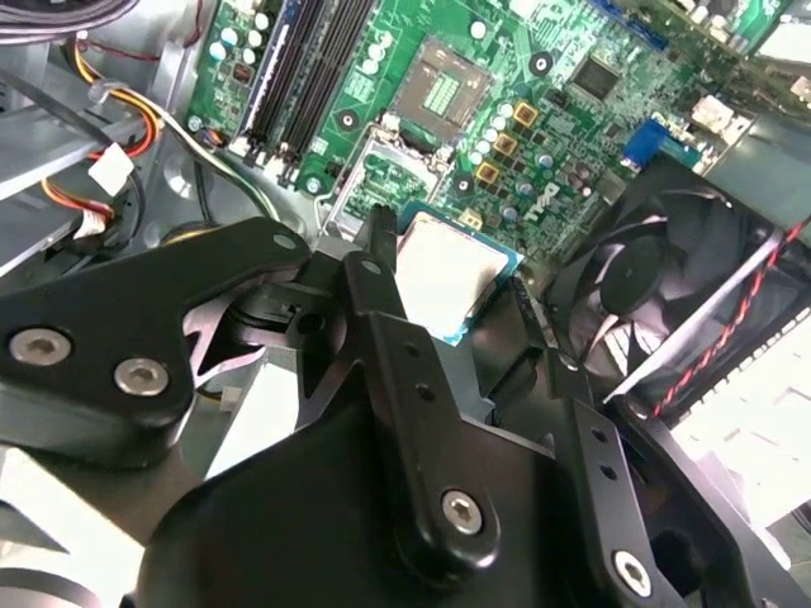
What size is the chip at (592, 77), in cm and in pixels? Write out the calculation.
Real size ≈ 2.1 cm
Endpoints: (579, 68), (611, 89)
Size in the image = √((611 - 579)² + (89 - 68)²) = 38 px
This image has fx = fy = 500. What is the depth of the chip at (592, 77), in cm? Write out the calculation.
Distance from the camera = focal length × real size / size in the image = 500 × 2.1 / 38 = 27.6 cm
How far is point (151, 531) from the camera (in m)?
0.058
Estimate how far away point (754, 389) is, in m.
0.167
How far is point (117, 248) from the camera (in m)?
0.314
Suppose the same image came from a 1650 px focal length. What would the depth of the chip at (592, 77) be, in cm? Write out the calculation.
Distance from the camera = focal length × real size / size in the image = 1650 × 2.1 / 38 = 91.2 cm
